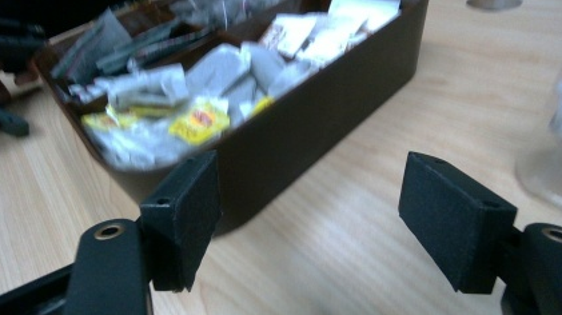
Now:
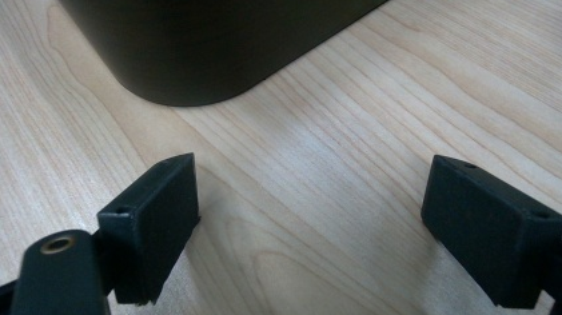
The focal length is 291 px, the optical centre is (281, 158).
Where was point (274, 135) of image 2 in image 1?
[270, 257]
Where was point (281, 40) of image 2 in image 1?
[267, 184]
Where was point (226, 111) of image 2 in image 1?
[234, 241]
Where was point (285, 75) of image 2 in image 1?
[276, 204]
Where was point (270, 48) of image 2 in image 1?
[260, 191]
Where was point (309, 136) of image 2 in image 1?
[296, 255]
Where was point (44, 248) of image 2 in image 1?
on the gripper
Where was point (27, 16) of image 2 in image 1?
[96, 182]
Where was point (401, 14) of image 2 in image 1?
[363, 140]
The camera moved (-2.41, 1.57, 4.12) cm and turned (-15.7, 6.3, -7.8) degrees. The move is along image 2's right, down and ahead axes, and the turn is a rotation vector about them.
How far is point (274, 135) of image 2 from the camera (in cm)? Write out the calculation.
In image 1: (270, 257)
Lens distortion: small
With the camera's turn undone = (270, 257) rotated by (15.7, -6.3, 7.8) degrees = (231, 170)
Disparity in x = 231 - 274 = -43 px
Pixels from centre = 231 - 281 = -50 px
Depth = (focal length * move right - pixels from centre * move ahead) / disparity = (291 * (-2.41) - (-50) * 4.12) / (-43) = (-701.31 - (-206)) / (-43) = -495.31 / (-43) = 11.5 cm
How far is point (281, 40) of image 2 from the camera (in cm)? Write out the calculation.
In image 1: (267, 184)
Lens distortion: small
With the camera's turn undone = (267, 184) rotated by (15.7, -6.3, 7.8) degrees = (236, 99)
Disparity in y = 99 - 40 = 59 px
Pixels from centre = 99 - 158 = -59 px
Depth = (focal length * move down - pixels from centre * move ahead) / disparity = (291 * 1.57 - (-59) * 4.12) / 59 = (456.87 - (-243.08)) / 59 = 699.95 / 59 = 11.9 cm
